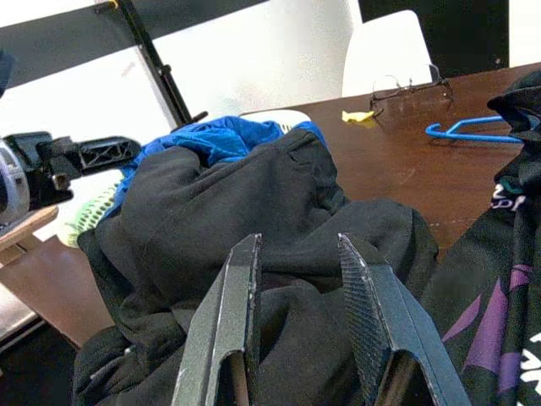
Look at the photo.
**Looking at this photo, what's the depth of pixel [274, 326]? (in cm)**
Approx. 17.2 centimeters.

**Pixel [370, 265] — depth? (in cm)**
Approx. 8.8 centimeters.

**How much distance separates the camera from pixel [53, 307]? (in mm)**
Approx. 391 millimeters.

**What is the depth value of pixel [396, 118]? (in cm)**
Approx. 55.2 centimeters.

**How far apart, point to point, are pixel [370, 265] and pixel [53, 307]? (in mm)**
Approx. 421 millimeters.

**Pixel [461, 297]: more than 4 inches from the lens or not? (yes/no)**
Yes.

